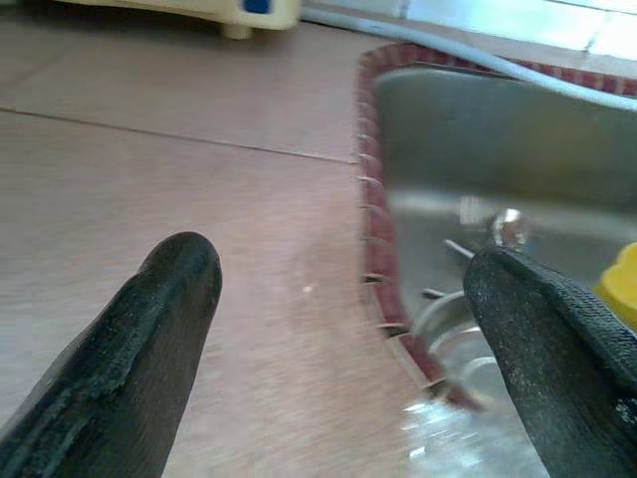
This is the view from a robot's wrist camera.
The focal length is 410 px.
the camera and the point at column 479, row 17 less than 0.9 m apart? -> yes
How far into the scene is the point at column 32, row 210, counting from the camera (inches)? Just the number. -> 6
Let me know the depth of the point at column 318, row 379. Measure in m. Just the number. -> 0.12
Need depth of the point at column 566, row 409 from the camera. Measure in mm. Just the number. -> 66
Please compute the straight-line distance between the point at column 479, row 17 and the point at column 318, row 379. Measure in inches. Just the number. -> 16
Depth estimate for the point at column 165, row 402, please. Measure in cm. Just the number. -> 7
